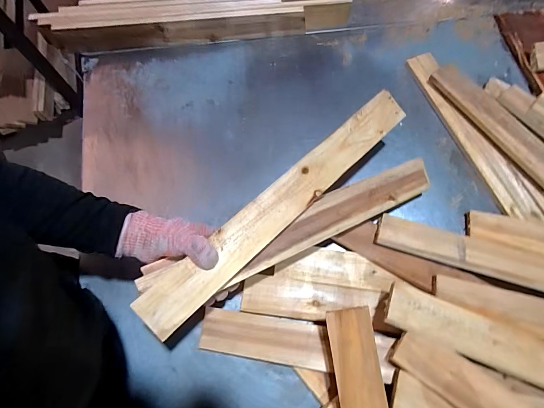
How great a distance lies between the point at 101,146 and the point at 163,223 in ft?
0.950

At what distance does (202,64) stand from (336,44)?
0.294 metres

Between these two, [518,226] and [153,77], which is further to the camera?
[153,77]

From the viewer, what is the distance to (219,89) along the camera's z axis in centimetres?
65.4

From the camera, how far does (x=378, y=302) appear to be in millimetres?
497

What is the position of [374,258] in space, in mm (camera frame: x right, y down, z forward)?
(172, 91, 515)

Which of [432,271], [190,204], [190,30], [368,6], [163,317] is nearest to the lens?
[163,317]

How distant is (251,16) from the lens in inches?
25.85

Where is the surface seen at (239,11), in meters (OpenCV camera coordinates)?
(-0.065, -0.398, 0.656)

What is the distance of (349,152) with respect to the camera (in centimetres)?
48.6

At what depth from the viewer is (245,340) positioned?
0.477 m

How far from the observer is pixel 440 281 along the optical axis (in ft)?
1.533

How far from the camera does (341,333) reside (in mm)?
427

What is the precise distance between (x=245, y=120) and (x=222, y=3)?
262 millimetres

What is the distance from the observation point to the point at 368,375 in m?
0.403

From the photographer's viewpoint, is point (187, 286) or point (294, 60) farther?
point (294, 60)

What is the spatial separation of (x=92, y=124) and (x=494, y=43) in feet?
2.854

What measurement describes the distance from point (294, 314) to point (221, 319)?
0.114m

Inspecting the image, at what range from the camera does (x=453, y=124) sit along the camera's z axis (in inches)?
23.65

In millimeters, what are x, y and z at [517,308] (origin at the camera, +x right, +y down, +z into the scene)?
(368, 157, 447)

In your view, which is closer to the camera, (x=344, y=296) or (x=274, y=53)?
(x=344, y=296)

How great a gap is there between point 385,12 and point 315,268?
0.630 m

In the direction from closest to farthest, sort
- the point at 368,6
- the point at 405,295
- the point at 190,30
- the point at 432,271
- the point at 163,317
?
the point at 163,317 < the point at 405,295 < the point at 432,271 < the point at 190,30 < the point at 368,6
